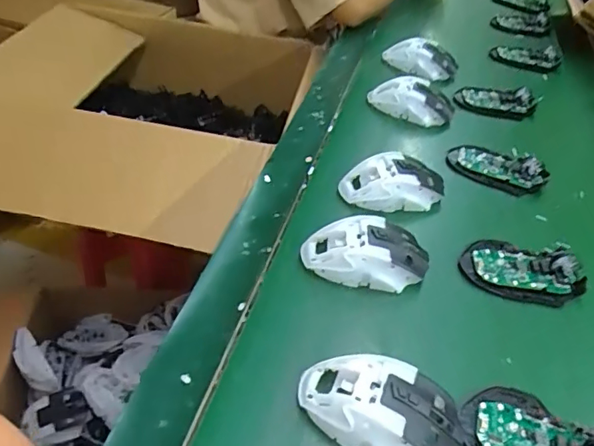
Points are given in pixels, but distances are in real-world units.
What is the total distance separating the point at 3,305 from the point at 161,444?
0.713 meters

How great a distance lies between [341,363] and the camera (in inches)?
15.02

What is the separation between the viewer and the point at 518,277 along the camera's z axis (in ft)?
1.602

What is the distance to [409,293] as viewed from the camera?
466mm

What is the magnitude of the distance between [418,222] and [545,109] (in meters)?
0.363

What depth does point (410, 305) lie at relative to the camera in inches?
18.07

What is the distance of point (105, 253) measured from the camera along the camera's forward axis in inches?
52.39

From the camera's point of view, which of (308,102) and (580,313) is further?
(308,102)

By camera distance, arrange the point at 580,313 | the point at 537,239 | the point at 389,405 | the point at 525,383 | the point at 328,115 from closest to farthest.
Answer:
the point at 389,405, the point at 525,383, the point at 580,313, the point at 537,239, the point at 328,115

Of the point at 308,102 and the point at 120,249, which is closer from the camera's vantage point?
the point at 308,102

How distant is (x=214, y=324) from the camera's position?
1.373 ft

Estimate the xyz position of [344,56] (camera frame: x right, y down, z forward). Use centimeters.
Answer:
(7.5, -26.6, 81.7)

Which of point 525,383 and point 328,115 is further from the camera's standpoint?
point 328,115

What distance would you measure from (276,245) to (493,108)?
430mm

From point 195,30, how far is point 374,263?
0.723 meters

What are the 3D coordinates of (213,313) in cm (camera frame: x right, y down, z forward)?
(-6.9, 7.5, 42.6)

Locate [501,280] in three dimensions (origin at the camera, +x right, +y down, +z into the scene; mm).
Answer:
(193, 54, 485)

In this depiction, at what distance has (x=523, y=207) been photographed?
0.590 meters

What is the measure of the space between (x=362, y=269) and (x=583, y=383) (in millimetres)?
204

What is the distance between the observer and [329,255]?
465 millimetres

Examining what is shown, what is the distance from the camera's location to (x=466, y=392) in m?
0.414

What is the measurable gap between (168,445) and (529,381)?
29.0cm

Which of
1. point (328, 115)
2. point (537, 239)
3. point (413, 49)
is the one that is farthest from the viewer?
point (413, 49)
